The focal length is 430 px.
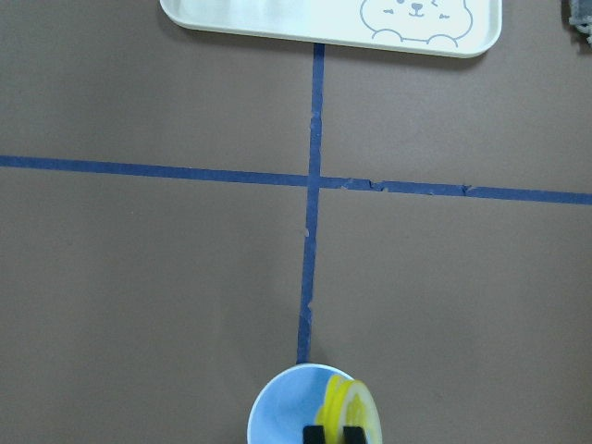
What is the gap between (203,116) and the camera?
0.371 m

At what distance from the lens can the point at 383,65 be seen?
38.3 centimetres

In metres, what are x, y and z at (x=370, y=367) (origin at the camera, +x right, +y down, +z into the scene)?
(0.057, 0.114, 0.332)

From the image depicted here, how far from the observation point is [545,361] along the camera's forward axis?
0.334 metres

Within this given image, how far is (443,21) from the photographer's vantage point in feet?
1.284

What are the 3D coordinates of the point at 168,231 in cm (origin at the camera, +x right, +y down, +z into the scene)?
(-10.6, 0.9, 35.2)

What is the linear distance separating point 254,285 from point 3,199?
0.223 meters

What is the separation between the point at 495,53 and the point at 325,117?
0.167 m

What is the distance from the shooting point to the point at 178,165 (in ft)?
1.188

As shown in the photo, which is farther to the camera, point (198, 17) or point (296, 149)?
point (198, 17)

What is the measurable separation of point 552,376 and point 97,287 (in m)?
0.365

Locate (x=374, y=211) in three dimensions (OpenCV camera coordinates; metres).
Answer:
(0.064, -0.008, 0.356)

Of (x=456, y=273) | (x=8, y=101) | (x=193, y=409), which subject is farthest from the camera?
(x=8, y=101)

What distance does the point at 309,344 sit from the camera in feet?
1.100

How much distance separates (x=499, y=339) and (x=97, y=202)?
0.344m

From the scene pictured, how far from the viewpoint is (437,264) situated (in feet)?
1.142

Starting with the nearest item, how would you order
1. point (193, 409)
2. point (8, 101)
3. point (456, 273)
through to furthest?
1. point (193, 409)
2. point (456, 273)
3. point (8, 101)

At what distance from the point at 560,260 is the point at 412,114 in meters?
0.172

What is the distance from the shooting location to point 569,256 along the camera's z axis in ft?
1.148

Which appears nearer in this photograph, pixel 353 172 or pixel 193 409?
pixel 193 409

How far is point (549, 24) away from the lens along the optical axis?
15.47 inches

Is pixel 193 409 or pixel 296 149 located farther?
pixel 296 149

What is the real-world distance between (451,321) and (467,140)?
15.4 cm
